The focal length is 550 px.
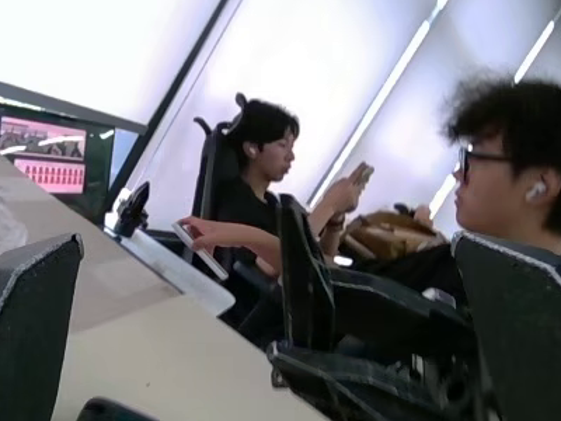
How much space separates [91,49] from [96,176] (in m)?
0.283

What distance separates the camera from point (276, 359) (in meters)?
0.182

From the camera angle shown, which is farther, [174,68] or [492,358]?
[174,68]

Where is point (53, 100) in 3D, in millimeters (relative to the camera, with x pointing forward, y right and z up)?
(1133, -478, 234)

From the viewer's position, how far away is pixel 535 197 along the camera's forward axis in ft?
2.732

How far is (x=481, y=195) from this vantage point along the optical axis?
2.826ft

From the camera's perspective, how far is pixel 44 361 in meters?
0.080

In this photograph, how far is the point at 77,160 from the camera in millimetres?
1062

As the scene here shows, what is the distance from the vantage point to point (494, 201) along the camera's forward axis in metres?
0.853

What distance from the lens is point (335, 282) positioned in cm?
20.9

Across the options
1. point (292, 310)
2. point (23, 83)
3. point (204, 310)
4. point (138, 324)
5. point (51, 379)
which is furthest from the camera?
point (23, 83)

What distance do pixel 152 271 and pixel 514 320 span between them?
0.687 m

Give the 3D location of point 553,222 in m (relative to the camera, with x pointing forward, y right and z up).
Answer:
(0.838, 0.394, -0.017)

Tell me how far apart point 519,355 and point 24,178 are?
2.684 ft

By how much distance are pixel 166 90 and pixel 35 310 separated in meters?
1.430

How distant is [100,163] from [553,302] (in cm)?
114.0

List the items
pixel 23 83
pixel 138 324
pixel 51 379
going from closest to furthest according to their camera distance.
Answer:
pixel 51 379, pixel 138 324, pixel 23 83

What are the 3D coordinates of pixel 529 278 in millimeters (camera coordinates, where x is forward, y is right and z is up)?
(85, 36, -10)

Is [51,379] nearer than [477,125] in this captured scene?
Yes

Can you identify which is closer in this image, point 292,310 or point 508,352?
point 508,352

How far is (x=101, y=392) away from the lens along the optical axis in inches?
17.05

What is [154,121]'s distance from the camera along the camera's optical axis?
4.772ft
